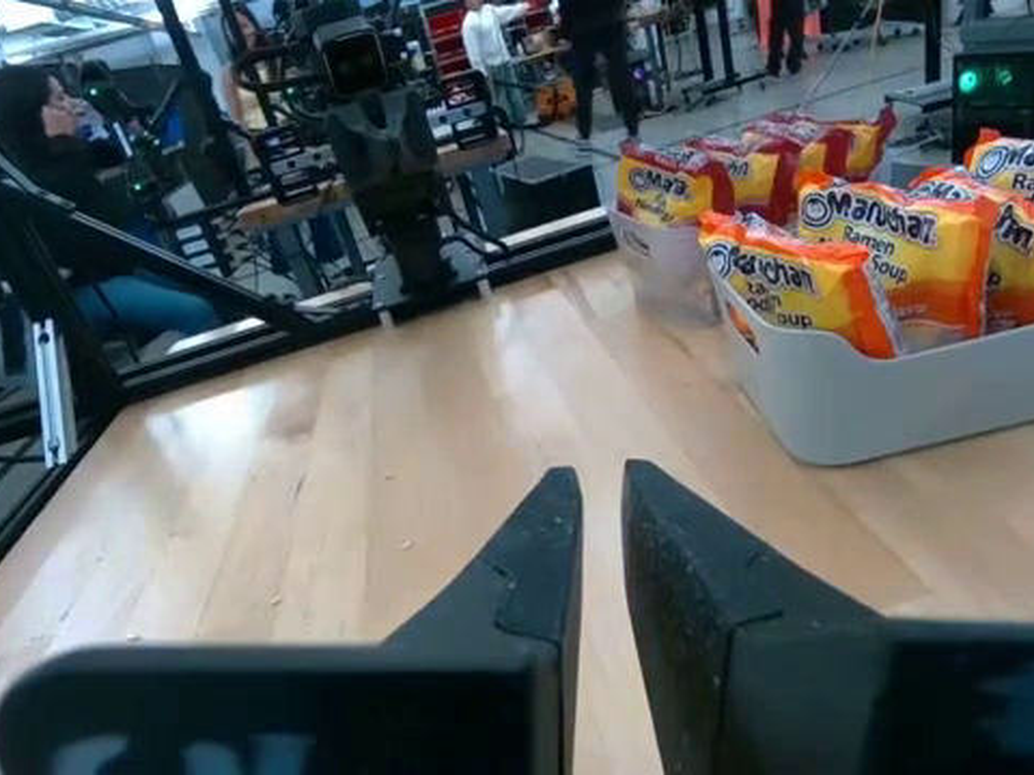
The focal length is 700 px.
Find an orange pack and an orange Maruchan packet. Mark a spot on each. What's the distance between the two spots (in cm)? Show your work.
Orange pack: at (675, 184), depth ≈ 54.4 cm
Orange Maruchan packet: at (808, 287), depth ≈ 32.8 cm
Offset across the image ≈ 11.2 cm
Depth offset = 54.4 - 32.8 = 21.6 cm
Straight-line distance = √(offset across the image² + depth offset²) = √(11.2² + 21.6²) = 24.3 cm
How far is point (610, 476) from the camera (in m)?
0.40
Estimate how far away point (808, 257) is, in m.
0.32
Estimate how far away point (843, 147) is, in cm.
51.6
